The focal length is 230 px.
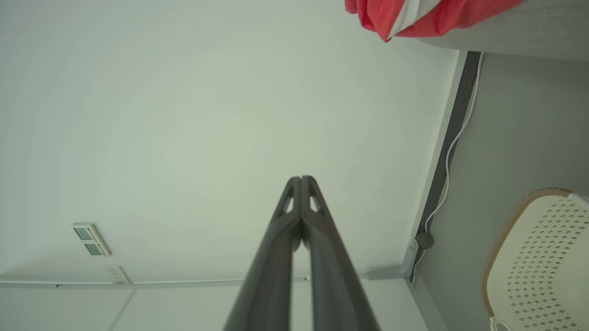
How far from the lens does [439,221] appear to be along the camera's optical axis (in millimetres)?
752

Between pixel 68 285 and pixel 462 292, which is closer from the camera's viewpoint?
pixel 462 292

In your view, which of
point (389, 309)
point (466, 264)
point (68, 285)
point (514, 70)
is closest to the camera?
point (514, 70)

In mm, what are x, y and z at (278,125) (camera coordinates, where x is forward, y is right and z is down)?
(625, -44, -109)

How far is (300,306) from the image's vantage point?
820 mm

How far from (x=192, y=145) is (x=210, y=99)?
0.474 feet

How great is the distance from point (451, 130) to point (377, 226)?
39.4cm

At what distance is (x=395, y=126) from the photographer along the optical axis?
63.8 cm

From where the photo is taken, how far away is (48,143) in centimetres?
60.2

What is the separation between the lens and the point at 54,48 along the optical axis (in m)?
0.49

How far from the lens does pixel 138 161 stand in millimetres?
643

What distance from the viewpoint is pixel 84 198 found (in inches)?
27.38

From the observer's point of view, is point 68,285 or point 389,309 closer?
point 389,309

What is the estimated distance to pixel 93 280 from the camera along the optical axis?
0.89 metres

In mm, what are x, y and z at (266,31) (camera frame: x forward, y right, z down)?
(511, -62, -303)

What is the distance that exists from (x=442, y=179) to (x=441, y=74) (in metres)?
0.32

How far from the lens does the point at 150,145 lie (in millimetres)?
622

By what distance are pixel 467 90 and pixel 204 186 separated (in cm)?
77.5

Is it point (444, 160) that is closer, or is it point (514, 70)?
point (514, 70)

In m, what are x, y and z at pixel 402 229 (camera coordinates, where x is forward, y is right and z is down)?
(0.827, 0.393, 0.231)

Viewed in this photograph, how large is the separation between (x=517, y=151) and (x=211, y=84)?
2.305 ft

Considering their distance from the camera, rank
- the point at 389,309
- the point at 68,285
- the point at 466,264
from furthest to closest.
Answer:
the point at 68,285 → the point at 389,309 → the point at 466,264

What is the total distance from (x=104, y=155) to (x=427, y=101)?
35.43 inches
